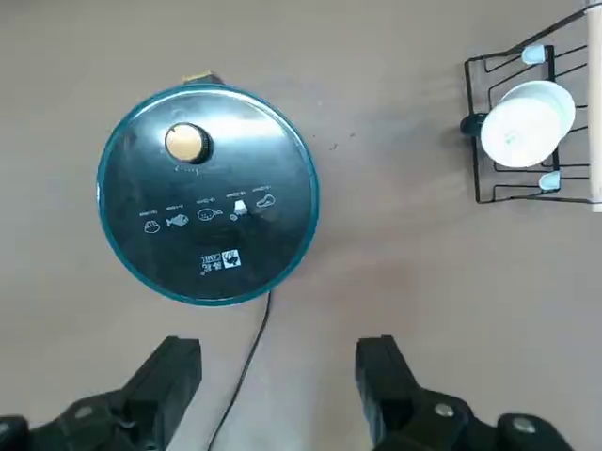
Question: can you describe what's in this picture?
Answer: a round dark appliance with a teal rim and a cord sits on a pale surface, with a black wire rack holding a white cup-like item at the upper right and two black gripper parts at the bottom.

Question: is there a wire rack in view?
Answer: yes, a black one

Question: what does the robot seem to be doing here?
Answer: maybe getting ready to use the round appliance, but it's not touching anything yet

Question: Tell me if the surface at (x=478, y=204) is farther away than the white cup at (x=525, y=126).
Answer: Yes.

